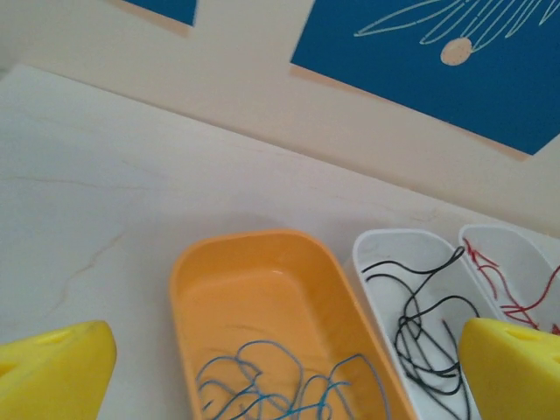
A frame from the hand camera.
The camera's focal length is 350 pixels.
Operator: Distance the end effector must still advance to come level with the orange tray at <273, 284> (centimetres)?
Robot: 22.7 cm
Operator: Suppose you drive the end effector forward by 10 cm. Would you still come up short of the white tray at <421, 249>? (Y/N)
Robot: Y
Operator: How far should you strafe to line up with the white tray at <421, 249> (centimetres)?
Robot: right by 17.5 cm
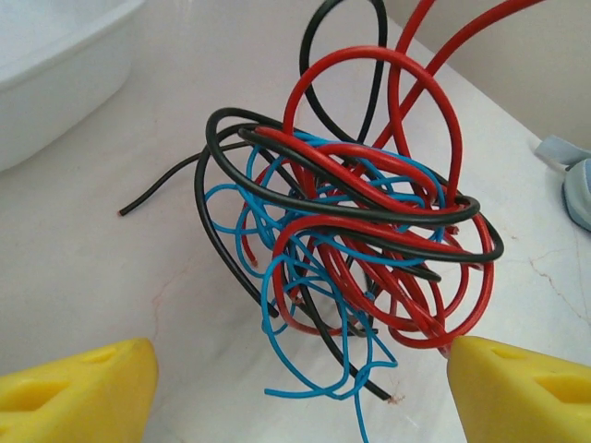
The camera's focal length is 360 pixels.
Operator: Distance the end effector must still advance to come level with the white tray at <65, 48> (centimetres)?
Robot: 9.5 cm
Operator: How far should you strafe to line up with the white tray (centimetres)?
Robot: left by 9.8 cm
